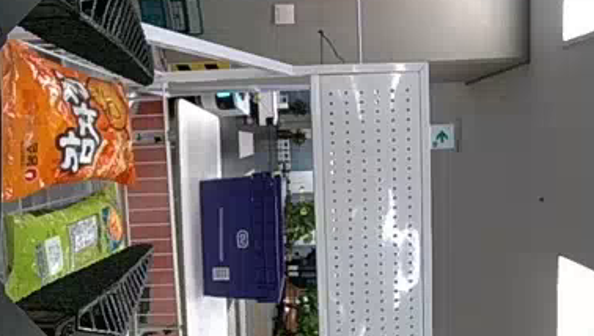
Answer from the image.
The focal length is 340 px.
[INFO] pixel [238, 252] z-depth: 1.43 m
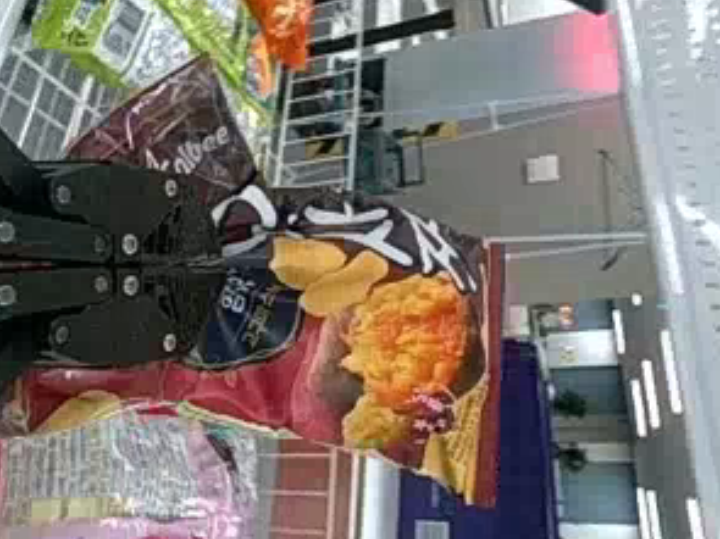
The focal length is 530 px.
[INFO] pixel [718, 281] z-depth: 0.33 m
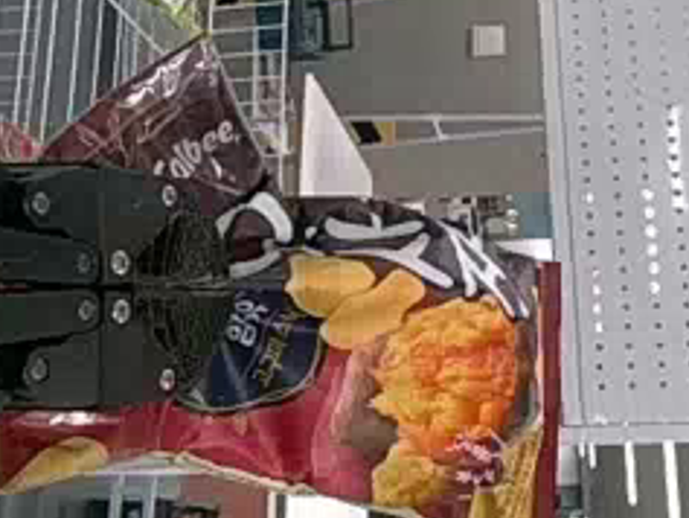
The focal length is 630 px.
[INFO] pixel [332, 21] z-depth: 2.22 m
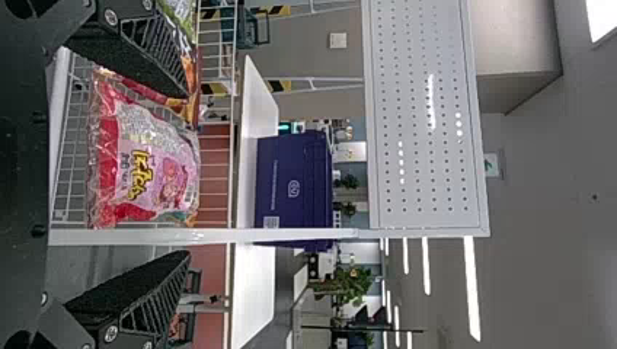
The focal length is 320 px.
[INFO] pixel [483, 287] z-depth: 3.34 m
